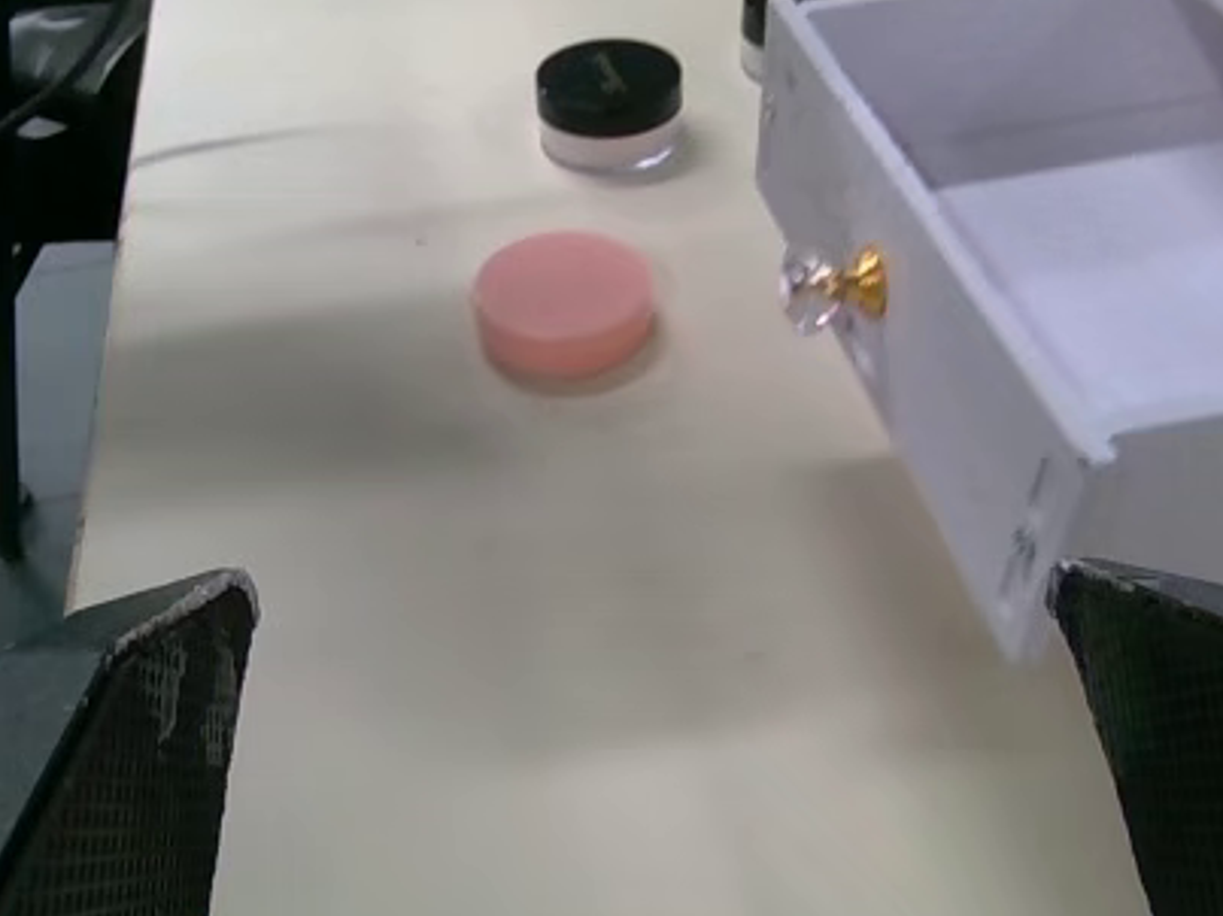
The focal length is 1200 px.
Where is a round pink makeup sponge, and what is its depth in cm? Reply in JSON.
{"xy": [565, 301], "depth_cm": 35.0}
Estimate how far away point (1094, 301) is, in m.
0.239
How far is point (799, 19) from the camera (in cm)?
24.8
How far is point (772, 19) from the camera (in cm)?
25.4
